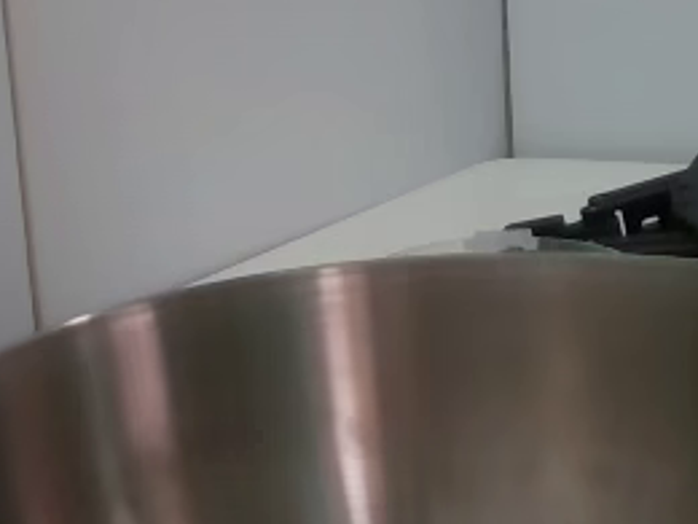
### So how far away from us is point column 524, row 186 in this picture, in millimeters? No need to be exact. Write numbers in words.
Eight hundred eighty-three millimetres

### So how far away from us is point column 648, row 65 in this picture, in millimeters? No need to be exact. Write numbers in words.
Nine hundred nine millimetres

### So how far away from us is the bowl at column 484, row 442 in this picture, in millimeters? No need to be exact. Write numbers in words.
Three hundred eighty-nine millimetres

